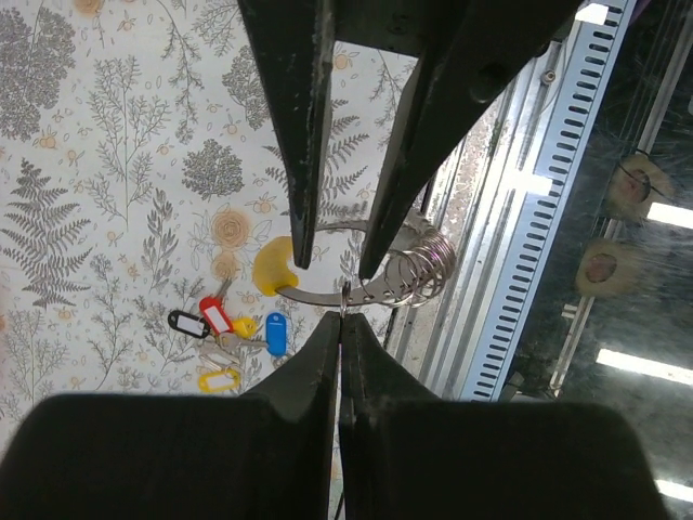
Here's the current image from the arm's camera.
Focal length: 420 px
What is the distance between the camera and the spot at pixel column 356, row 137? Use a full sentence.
Along the camera's viewing axis, the spot at pixel column 356, row 137 is 40.3 cm out.
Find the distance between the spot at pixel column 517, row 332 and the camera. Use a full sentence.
In camera coordinates, the spot at pixel column 517, row 332 has a depth of 43.3 cm.
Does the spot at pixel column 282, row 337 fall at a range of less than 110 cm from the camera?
Yes
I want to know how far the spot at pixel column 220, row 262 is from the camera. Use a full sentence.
Looking through the camera, the spot at pixel column 220, row 262 is about 43.5 cm away.
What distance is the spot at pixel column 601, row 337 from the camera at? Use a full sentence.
The spot at pixel column 601, row 337 has a depth from the camera of 43.0 cm.
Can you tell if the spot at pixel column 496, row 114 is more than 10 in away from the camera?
Yes
